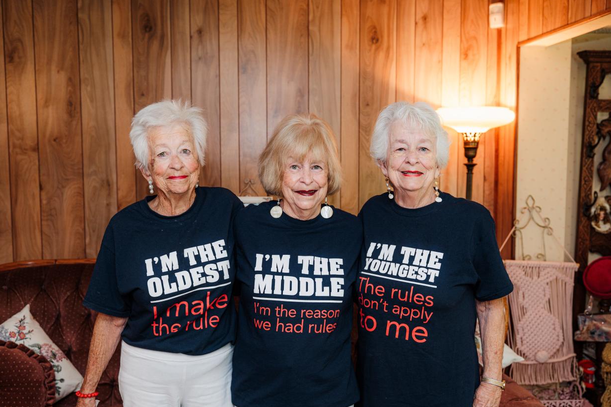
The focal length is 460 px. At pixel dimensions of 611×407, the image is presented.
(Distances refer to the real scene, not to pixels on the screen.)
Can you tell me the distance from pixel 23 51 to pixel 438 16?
7.56ft

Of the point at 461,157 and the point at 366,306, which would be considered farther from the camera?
the point at 461,157

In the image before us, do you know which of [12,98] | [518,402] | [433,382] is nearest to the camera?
[433,382]

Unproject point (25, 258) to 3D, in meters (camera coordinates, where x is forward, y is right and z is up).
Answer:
(2.49, -1.52, -0.30)

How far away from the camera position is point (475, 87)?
2.75 metres

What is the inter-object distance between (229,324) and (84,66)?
179cm

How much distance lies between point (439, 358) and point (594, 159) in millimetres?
2296

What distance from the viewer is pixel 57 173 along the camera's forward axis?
2.48 m

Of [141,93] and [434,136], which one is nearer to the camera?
[434,136]

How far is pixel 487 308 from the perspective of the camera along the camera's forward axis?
141 centimetres

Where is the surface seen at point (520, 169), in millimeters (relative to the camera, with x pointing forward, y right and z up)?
(2641, 1234, 194)

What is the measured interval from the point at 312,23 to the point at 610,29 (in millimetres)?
1692

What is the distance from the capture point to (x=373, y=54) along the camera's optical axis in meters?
2.66

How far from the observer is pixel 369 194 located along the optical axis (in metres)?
2.71

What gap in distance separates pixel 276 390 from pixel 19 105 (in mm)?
2095

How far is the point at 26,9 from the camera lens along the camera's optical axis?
2.41 metres

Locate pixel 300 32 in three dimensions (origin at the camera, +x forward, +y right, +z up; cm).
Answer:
(259, -3, 96)

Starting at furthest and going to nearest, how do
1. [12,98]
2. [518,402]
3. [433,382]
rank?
1. [12,98]
2. [518,402]
3. [433,382]

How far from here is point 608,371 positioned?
252 cm

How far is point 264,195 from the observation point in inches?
106

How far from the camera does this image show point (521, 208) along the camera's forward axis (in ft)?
8.78

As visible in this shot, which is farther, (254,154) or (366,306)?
(254,154)

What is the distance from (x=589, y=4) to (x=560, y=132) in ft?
2.42
